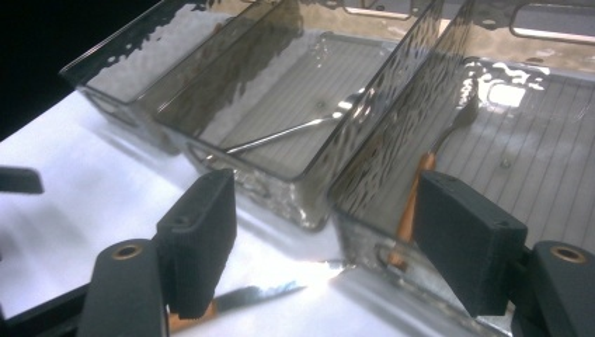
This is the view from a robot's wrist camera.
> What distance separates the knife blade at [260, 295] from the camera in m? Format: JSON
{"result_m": 0.222}
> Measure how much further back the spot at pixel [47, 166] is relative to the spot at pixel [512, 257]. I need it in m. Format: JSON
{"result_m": 0.298}
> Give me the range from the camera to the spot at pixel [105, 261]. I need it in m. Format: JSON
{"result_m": 0.061}
